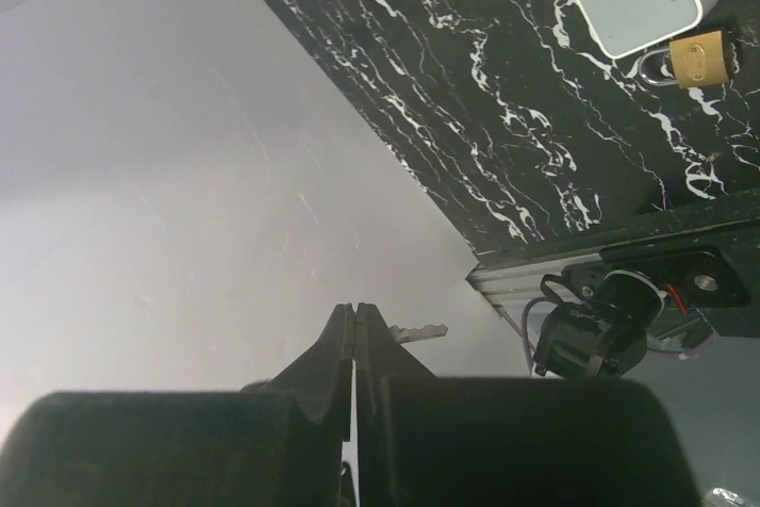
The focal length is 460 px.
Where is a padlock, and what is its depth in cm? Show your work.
Position in the image: (696, 53)
Opposite edges: (681, 38), (687, 88)
Size in the image = √((687 − 681)² + (88 − 38)²) = 50 px
Actual size ≈ 3.5 cm
Depth = focal length × actual size ÷ size in the image = 460 × 3.5 ÷ 50 = 32.2 cm
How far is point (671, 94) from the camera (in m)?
0.349
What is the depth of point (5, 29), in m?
0.635
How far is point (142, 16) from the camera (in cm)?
69.2
